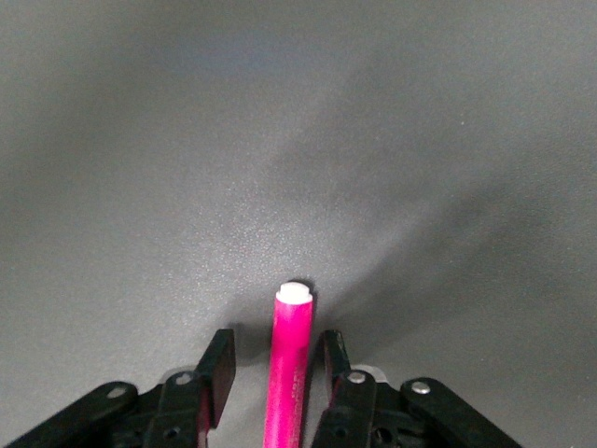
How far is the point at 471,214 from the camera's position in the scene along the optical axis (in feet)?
0.462

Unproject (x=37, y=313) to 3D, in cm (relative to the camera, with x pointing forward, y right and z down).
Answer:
(16.6, -12.2, 4.0)

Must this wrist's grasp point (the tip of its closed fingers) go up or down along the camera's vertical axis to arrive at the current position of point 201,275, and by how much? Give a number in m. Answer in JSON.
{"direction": "up", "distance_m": 0.042}

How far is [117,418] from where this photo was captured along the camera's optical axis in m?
0.103

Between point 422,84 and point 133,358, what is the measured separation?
0.556 feet

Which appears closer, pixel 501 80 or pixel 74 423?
pixel 74 423

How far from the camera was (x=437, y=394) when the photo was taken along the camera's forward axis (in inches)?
4.13

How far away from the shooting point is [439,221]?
0.142 metres

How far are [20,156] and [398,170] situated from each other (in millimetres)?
167

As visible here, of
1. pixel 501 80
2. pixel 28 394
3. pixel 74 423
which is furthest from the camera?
pixel 28 394

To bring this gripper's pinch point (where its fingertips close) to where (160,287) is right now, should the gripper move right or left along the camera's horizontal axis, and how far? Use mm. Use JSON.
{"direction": "left", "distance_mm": 51}

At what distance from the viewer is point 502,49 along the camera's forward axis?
0.136 m

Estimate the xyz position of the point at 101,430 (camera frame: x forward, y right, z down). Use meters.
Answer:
(0.098, -0.055, 0.056)

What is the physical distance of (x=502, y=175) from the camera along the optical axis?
5.45 inches

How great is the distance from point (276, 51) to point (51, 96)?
0.102 metres

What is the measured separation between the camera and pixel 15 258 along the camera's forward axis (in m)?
0.166

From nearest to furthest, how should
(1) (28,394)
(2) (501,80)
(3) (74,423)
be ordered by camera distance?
(3) (74,423), (2) (501,80), (1) (28,394)

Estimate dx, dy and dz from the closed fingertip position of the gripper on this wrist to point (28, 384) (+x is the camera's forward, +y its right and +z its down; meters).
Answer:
(0.005, -0.118, 0.011)

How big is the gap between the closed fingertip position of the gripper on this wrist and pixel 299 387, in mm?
21

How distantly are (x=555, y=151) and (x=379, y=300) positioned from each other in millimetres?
88

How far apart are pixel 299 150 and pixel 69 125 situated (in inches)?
4.07

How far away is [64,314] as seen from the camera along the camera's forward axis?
165 millimetres

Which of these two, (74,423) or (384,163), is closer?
(74,423)

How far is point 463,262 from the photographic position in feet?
0.467

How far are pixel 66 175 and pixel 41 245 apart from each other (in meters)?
0.035

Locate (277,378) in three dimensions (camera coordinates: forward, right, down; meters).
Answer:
(0.145, -0.010, 0.061)
